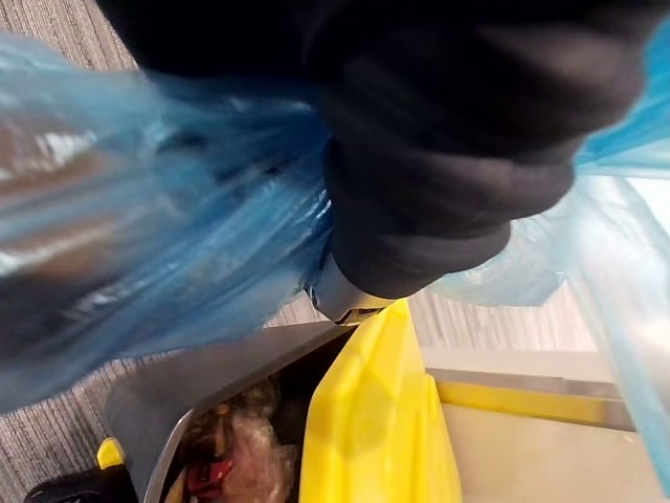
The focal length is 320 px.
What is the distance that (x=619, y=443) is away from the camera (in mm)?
289

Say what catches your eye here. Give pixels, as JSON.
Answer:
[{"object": "grey can", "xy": [199, 377]}]

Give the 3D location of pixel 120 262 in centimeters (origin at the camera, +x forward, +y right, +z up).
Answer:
(10.2, -7.1, 0.0)

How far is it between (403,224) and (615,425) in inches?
14.20

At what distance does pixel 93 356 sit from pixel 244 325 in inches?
2.08

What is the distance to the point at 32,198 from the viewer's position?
3.64 inches

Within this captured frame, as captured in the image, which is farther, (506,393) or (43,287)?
(506,393)

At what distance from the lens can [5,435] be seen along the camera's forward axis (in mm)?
422

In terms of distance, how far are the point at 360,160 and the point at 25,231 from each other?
101 mm

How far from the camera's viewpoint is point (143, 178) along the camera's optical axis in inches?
4.02

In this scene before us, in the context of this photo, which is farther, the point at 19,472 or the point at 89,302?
the point at 19,472

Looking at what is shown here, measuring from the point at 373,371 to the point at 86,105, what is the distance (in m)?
0.169

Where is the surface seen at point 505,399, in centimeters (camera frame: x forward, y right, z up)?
(35.7, 18.4, -15.5)

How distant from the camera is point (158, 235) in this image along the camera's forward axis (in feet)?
0.342

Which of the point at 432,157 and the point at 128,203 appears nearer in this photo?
the point at 432,157

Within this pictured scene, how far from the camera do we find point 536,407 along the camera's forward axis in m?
0.336

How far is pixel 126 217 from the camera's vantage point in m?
0.101

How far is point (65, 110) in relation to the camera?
0.319 feet
